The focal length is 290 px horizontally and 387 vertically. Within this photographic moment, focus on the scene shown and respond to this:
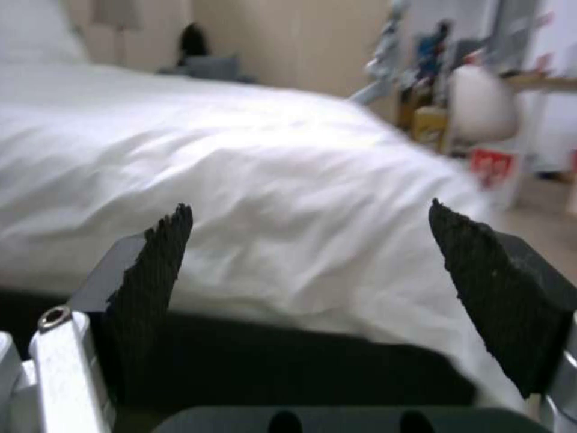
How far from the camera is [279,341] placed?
48.8 centimetres

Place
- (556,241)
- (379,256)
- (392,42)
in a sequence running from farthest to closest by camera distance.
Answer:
1. (392,42)
2. (556,241)
3. (379,256)

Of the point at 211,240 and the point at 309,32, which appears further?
the point at 309,32

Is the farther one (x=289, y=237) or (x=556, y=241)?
(x=556, y=241)

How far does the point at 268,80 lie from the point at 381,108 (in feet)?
4.46

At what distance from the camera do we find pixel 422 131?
10.845 ft

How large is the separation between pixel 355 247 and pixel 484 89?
250.7 centimetres

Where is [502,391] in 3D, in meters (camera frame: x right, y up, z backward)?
(0.304, -0.185, -0.396)

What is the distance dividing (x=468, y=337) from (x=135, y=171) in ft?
1.67

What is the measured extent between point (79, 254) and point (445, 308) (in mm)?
549

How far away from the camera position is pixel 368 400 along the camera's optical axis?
1.576ft

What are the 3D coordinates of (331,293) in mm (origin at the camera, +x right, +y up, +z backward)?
(66, -86, -418)

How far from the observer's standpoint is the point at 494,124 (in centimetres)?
229.0

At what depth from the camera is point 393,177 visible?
0.43 metres

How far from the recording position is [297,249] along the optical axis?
1.371 feet

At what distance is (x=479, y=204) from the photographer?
419 mm

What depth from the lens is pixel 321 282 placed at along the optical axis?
1.358ft

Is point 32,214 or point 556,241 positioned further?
point 556,241

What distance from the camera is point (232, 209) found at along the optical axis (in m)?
0.41

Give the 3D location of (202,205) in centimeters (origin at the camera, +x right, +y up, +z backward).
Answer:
(-12.0, 0.9, -41.8)

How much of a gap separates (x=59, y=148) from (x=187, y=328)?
0.30 m

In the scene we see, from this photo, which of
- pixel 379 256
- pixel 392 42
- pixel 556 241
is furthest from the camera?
pixel 392 42

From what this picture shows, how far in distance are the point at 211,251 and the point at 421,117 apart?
11.181 ft
